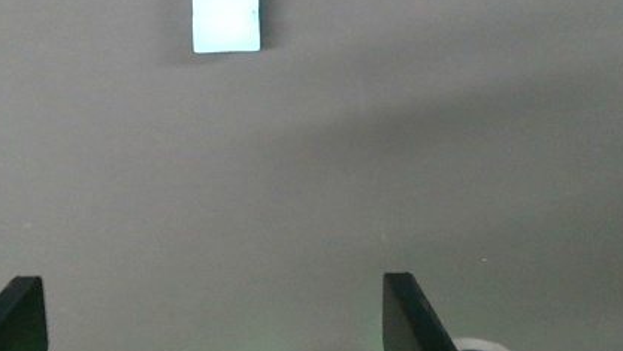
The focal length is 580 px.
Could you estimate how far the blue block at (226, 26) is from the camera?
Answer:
510 mm
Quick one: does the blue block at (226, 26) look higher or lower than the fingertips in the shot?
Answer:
higher
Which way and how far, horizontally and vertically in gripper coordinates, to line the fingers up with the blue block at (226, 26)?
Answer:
left 13 mm and up 90 mm
